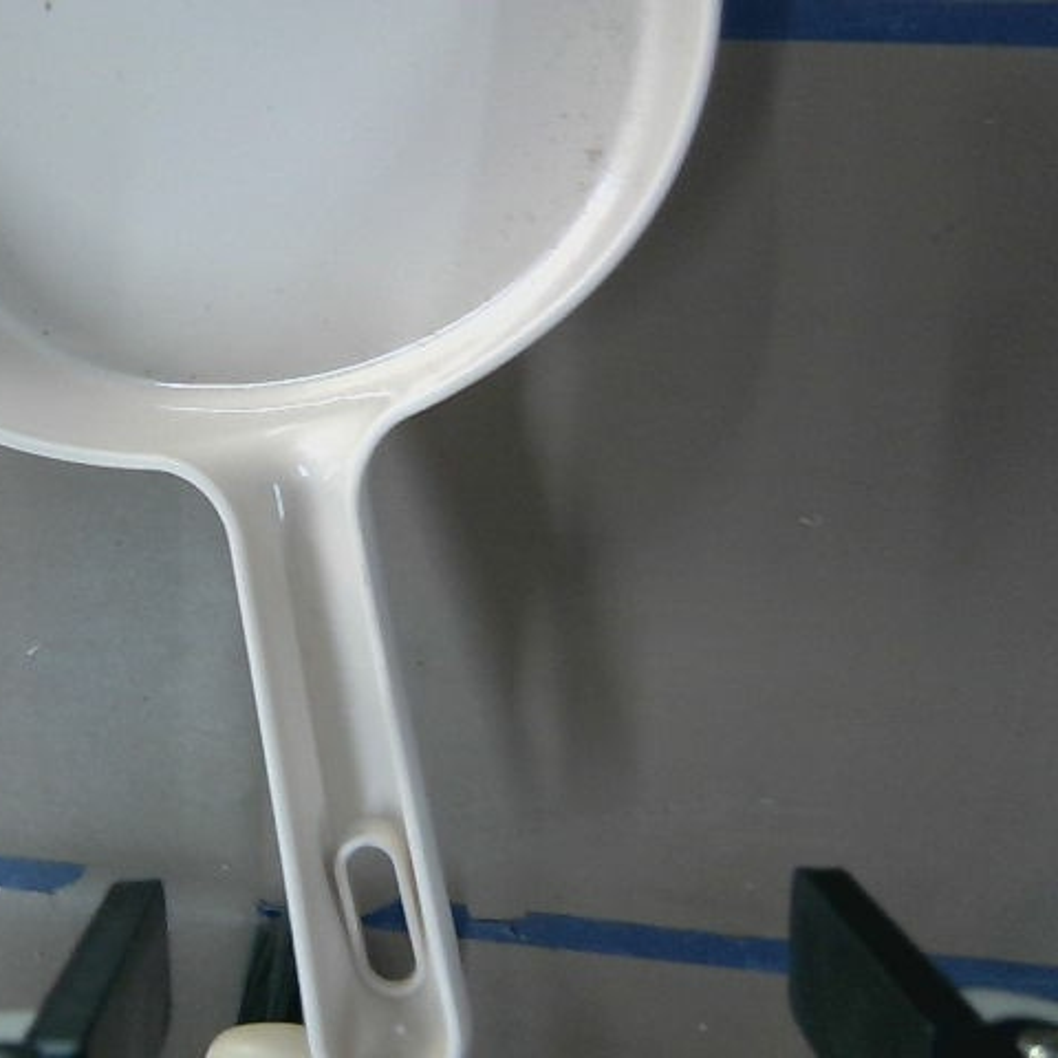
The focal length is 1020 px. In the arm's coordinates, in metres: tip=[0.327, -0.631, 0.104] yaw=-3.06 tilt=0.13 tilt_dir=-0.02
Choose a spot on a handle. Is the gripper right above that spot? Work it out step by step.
Handle: at (338, 748)
Where the gripper would land: (498, 717)
Offset right in the image ~ -0.031 m
Offset up in the image ~ 0.010 m (as if seen from straight overhead; perspective puts the point's pixel below the landing spot)
Image right, in the arm's axes = (cos(yaw), sin(yaw)) = (cos(-3.06), sin(-3.06)) = (-0.997, -0.082)
Image up, in the arm's axes = (-sin(yaw), cos(yaw)) = (0.082, -0.997)
Move = offset right * image right + offset up * image up = -0.031 * (-0.997, -0.082) + 0.010 * (0.082, -0.997) = (0.032, -0.007) m
Goal = tip + move = (0.327, -0.631) + (0.032, -0.007) = (0.359, -0.638) m
Distance to move = sqrt(0.032**2 + (-0.007)**2) = 0.033 m
Lined up (within 0.02 m)? 0.033 >= 0.02, so no
